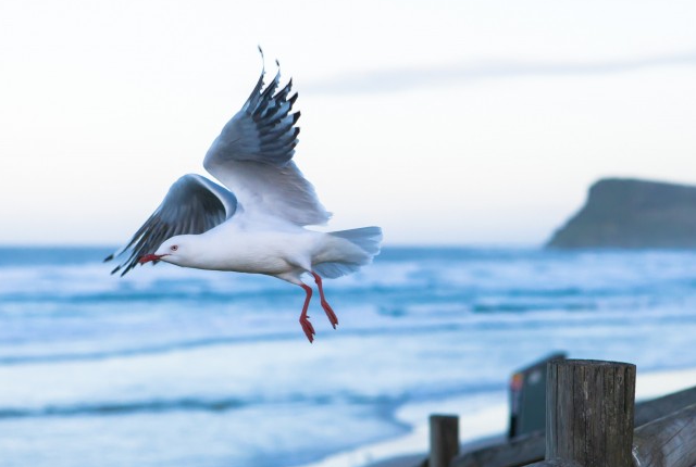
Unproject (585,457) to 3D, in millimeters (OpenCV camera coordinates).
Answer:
(494, 467, 2329)

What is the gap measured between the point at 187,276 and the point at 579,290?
11374 mm

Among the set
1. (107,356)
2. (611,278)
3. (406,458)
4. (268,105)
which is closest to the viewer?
(268,105)

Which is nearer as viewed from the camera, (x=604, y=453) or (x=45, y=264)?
(x=604, y=453)

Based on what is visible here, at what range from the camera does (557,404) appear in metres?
2.38

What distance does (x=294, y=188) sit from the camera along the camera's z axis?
9.66 ft

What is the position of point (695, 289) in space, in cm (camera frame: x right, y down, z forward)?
(1019, 164, 3276)

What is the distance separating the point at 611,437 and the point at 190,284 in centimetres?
2785

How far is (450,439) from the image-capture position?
13.6 feet

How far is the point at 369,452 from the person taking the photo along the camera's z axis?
9425 mm

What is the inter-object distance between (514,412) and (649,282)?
30.2 m

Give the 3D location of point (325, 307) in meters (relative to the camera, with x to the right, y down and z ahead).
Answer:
(-0.05, 0.16, 2.48)

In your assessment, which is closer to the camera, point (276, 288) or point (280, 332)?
point (280, 332)

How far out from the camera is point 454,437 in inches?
163

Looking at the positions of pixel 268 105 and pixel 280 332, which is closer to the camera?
pixel 268 105

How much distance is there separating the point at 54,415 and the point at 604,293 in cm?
2268

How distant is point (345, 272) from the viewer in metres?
3.04

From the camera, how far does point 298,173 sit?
9.60ft

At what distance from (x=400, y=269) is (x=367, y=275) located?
27.3 ft

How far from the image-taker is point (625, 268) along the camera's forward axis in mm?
47917

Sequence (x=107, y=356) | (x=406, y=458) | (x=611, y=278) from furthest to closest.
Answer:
(x=611, y=278)
(x=107, y=356)
(x=406, y=458)

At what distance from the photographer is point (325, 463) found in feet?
29.4

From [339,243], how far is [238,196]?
11.3 inches
